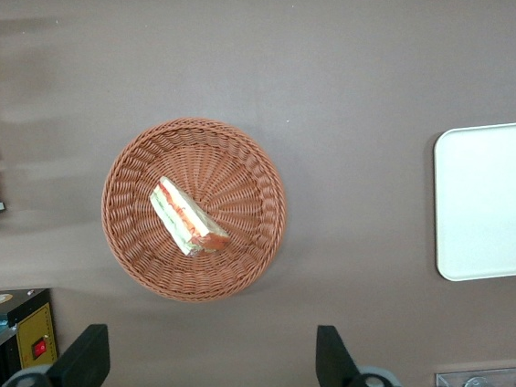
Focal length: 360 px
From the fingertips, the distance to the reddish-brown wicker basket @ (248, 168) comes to 0.446 m.
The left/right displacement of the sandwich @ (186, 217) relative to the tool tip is 0.066 m to the left.
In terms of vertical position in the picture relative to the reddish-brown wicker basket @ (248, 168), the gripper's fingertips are further down.
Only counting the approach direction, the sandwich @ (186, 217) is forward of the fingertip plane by 0.355 m.
